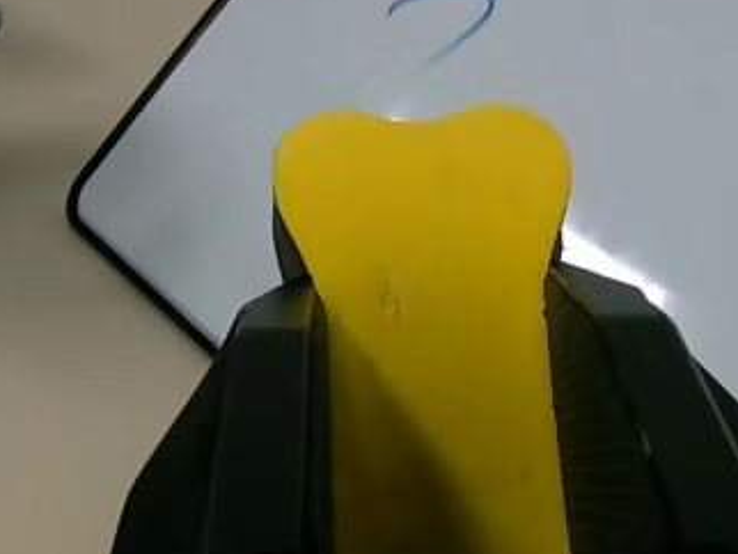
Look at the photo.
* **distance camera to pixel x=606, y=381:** 77 millimeters
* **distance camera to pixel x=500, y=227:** 98 millimeters
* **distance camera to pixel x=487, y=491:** 87 millimeters
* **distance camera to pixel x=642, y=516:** 68 millimeters
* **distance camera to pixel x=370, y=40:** 252 millimeters
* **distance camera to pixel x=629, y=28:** 223 millimeters
